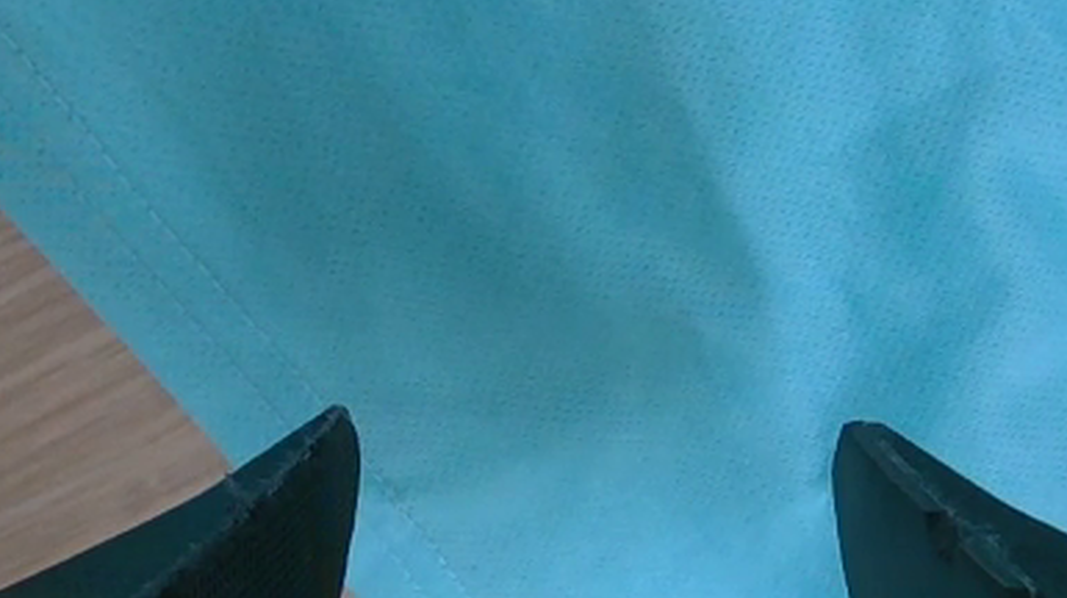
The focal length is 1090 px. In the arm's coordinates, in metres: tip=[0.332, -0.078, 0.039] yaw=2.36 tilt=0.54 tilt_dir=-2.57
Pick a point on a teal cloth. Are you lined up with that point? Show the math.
Teal cloth: pixel (605, 62)
Going straight down, the gripper lands at: (584, 362)
Gap right in the image ~ 0.002 m
Gap up in the image ~ 0.047 m
Image right, in the arm's axes = (cos(yaw), sin(yaw)) = (cos(2.36), sin(2.36)) = (-0.710, 0.704)
Image up, in the arm's axes = (-sin(yaw), cos(yaw)) = (-0.704, -0.710)
Move = gap right * image right + gap up * image up = 0.002 * (-0.710, 0.704) + 0.047 * (-0.704, -0.710) = (-0.035, -0.032) m
Target = tip + move = (0.332, -0.078) + (-0.035, -0.032) = (0.297, -0.110) m
Length of the move = sqrt((-0.035)**2 + (-0.032)**2) = 0.047 m
Lined up (within 0.02 m)? 0.047 >= 0.02, so no
